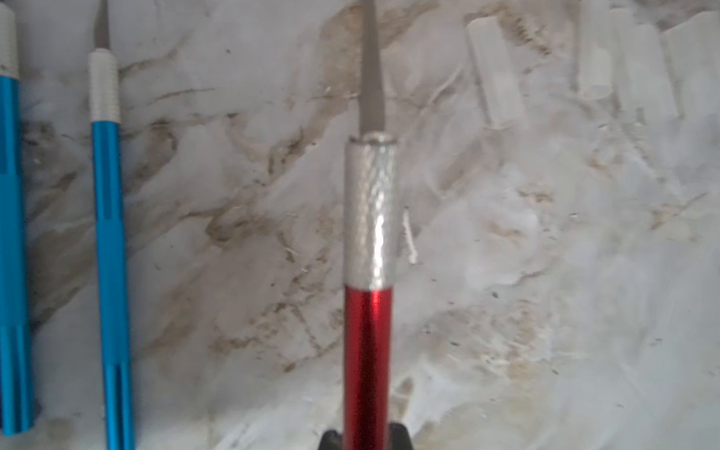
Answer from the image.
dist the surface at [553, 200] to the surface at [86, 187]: 17.0 cm
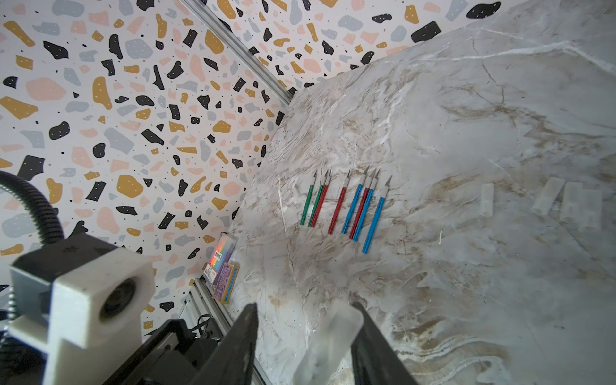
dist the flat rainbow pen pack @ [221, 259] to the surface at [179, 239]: 18.0 cm
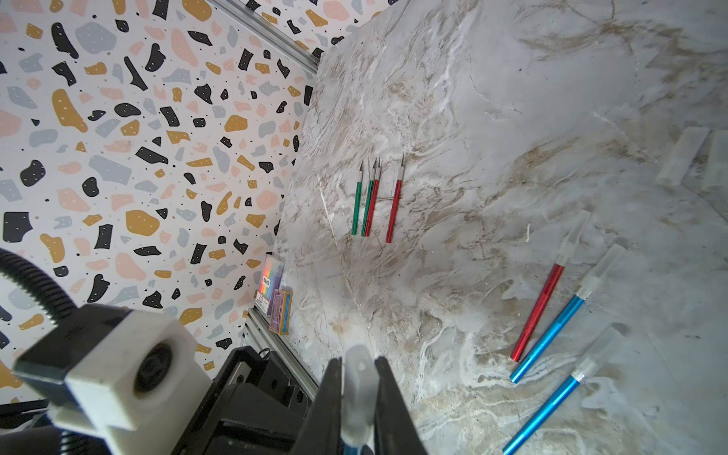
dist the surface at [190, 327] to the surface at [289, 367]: 34.6 cm
